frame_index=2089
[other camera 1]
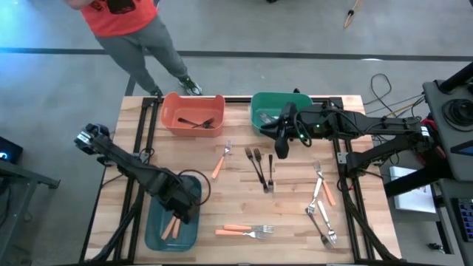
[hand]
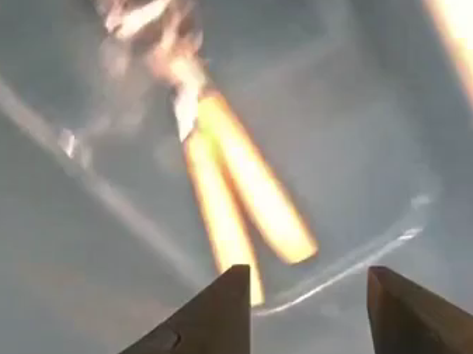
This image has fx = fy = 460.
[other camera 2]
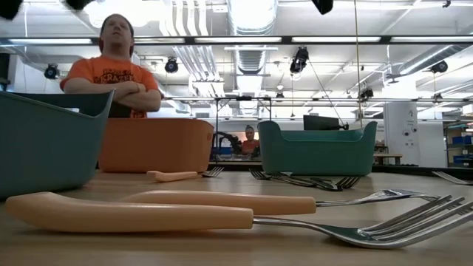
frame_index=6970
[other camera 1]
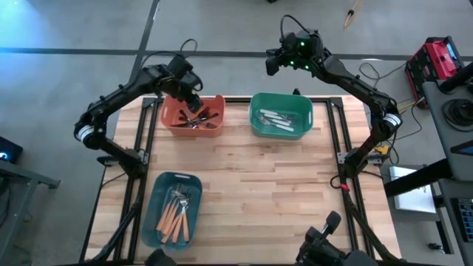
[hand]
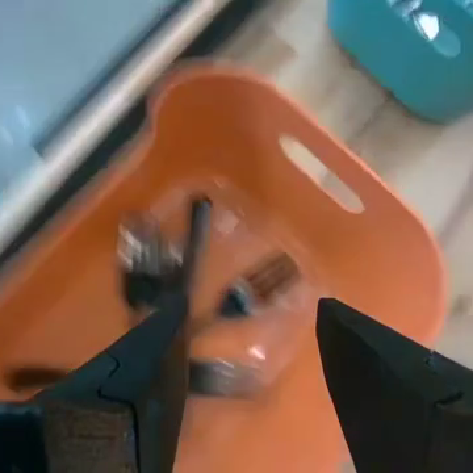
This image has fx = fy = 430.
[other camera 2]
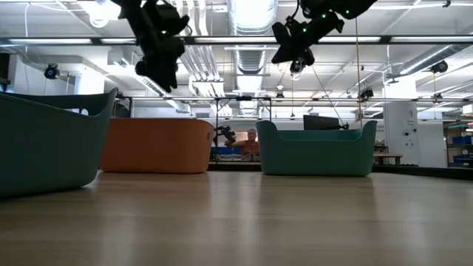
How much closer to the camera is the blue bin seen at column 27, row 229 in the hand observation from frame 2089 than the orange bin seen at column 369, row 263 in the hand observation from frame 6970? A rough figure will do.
3 inches
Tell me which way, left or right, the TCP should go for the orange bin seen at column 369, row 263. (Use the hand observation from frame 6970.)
right
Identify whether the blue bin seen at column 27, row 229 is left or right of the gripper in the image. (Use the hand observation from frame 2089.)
left
